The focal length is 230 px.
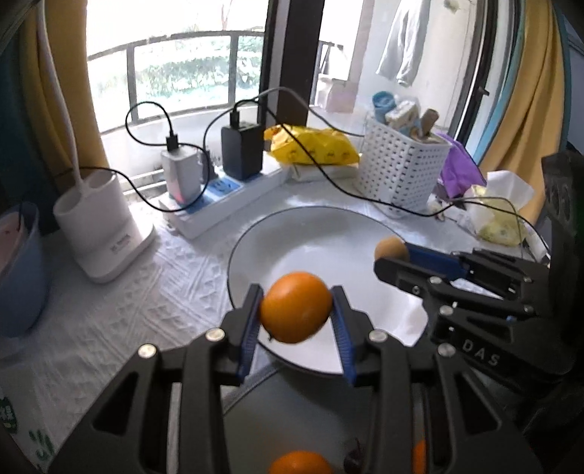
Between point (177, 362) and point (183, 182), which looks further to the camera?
point (183, 182)

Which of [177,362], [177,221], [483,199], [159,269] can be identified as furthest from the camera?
[483,199]

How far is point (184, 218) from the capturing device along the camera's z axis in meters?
0.22

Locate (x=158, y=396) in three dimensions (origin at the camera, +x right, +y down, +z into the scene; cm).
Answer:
(-4.2, 5.1, 5.1)

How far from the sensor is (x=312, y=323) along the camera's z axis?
0.10 m

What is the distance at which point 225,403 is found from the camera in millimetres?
125

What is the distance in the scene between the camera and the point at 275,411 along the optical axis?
0.409ft

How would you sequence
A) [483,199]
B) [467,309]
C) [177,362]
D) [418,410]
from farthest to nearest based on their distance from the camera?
[483,199]
[418,410]
[467,309]
[177,362]

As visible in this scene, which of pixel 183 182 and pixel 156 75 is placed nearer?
pixel 183 182

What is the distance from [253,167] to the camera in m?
0.28

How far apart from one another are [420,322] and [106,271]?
0.29 meters

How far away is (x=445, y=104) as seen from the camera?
0.82 m

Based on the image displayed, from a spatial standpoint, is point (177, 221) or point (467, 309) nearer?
point (467, 309)

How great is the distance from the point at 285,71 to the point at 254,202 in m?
0.21

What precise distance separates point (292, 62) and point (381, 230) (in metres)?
0.28

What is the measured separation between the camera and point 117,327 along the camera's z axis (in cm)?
14.8

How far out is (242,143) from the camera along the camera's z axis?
244 mm

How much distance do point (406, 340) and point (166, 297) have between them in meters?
0.20

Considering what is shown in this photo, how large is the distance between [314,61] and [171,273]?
0.37 m

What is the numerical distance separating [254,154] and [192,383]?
0.26 metres

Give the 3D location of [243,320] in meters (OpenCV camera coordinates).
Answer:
(-0.020, 0.034, 0.088)

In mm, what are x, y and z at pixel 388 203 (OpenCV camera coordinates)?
(123, -43, 278)

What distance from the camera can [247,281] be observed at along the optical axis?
184 millimetres
